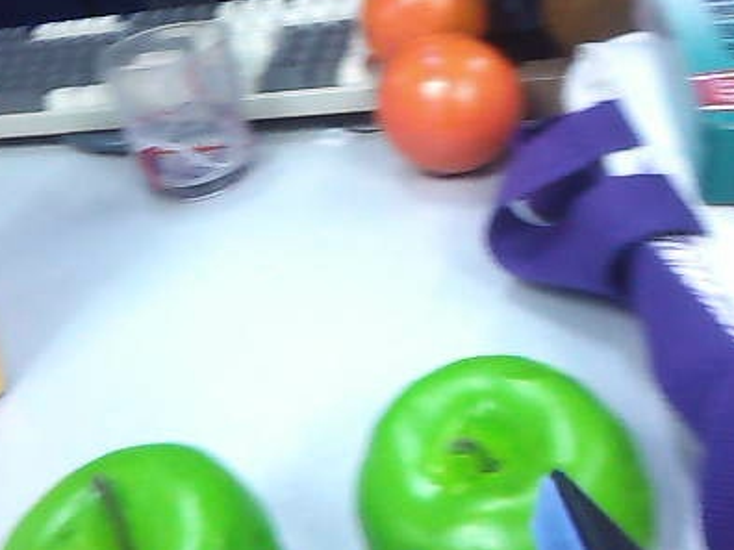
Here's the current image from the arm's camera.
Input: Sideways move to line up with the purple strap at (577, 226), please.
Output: 11.7 cm right
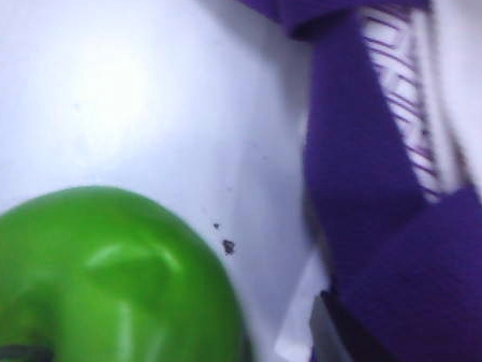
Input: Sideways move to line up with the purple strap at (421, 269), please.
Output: 6.7 cm right
